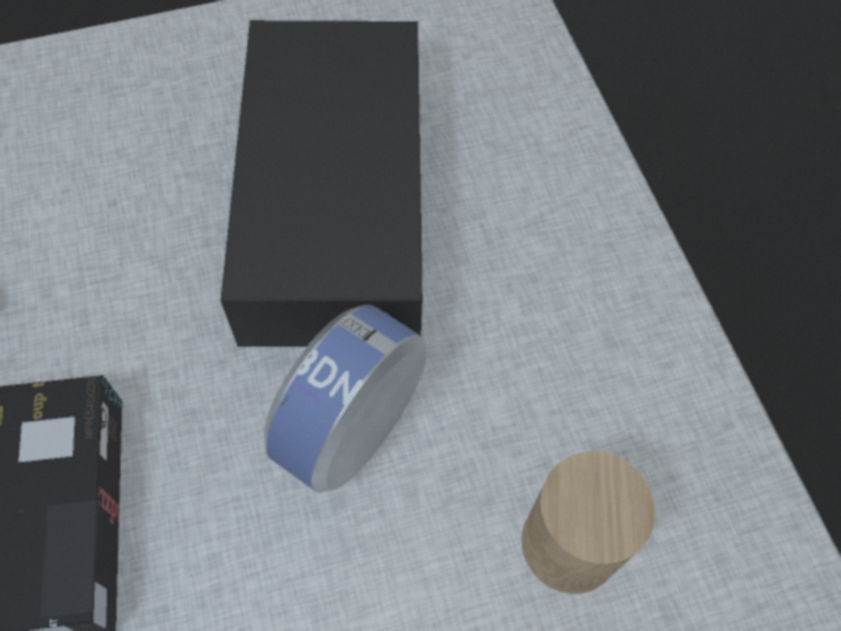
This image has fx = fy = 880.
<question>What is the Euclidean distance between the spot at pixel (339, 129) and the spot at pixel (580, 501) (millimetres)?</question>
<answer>231 millimeters</answer>
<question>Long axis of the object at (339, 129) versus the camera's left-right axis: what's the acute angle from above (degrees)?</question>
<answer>89 degrees</answer>
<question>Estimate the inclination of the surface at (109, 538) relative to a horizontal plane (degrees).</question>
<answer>90 degrees</answer>
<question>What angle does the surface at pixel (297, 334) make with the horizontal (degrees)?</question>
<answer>90 degrees</answer>
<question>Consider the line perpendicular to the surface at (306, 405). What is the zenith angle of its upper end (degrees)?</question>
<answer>33 degrees</answer>
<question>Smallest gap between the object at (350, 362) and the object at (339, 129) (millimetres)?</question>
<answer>4 millimeters</answer>
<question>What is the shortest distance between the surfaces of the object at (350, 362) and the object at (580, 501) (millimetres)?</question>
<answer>78 millimeters</answer>
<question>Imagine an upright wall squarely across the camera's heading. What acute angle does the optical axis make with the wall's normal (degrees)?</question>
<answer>62 degrees</answer>
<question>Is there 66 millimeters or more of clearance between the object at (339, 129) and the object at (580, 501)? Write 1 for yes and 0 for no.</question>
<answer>1</answer>
